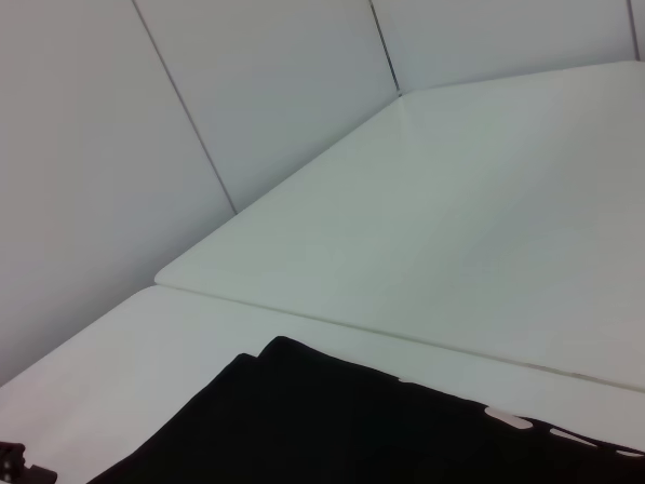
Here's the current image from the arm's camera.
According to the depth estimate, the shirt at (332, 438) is 450 mm from the camera.
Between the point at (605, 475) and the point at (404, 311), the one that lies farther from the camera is the point at (404, 311).
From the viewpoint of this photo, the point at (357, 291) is 620 mm away.
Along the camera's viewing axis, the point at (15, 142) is 768 mm out.
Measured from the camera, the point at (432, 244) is 644 mm away.
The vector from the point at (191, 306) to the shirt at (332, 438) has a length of 328 mm.
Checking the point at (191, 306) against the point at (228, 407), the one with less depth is the point at (228, 407).
